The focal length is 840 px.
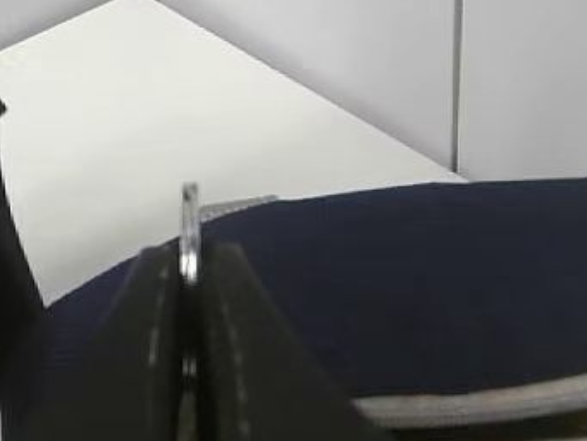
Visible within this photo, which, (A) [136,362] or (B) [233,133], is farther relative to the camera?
(B) [233,133]

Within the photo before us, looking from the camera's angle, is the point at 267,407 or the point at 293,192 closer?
the point at 267,407

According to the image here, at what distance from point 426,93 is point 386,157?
0.179ft

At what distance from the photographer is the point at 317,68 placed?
0.663 metres

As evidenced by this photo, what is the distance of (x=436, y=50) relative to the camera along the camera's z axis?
0.535m

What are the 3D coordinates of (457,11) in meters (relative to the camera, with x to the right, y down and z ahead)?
(0.096, -0.123, 0.502)

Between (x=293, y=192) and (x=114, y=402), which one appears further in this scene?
(x=293, y=192)

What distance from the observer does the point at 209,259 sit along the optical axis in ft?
0.357

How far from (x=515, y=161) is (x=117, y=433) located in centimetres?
48.0

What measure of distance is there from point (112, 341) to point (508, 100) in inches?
17.63

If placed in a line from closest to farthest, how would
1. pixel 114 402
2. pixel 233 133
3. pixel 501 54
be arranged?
1. pixel 114 402
2. pixel 501 54
3. pixel 233 133

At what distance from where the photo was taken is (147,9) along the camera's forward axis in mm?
814

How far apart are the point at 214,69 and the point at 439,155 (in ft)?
0.732

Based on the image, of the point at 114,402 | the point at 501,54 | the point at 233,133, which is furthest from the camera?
the point at 233,133

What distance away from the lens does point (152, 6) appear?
81.8 cm

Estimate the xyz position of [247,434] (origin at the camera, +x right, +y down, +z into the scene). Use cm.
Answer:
(-0.4, 1.8, 7.5)

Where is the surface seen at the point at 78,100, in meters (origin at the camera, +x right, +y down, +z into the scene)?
(-0.184, -0.101, 0.702)

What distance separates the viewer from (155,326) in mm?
92

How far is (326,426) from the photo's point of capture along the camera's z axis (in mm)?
77

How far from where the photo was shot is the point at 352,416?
0.080m

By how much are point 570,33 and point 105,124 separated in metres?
0.370

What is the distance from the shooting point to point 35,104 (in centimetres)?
71.0
